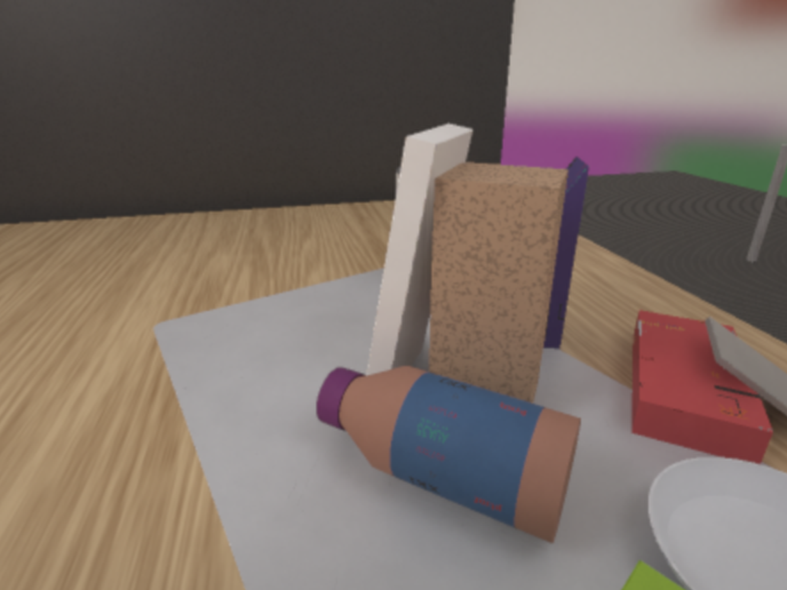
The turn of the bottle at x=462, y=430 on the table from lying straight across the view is 29°.
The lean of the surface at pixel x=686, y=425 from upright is 0°.
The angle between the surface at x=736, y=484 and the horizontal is 54°.
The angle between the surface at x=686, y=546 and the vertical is 90°.
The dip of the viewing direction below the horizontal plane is 25°.
